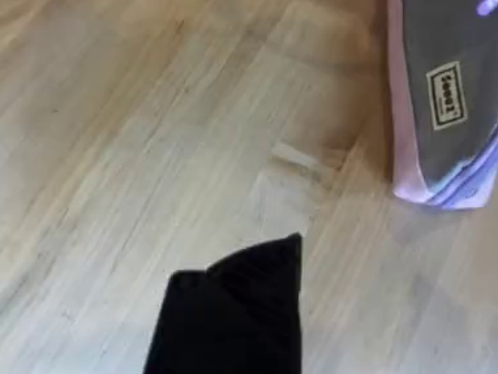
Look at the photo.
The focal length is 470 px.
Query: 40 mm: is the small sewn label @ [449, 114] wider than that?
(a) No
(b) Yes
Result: a
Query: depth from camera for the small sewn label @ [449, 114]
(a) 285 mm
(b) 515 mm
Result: a
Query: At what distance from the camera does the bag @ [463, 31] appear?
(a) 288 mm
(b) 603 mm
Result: a
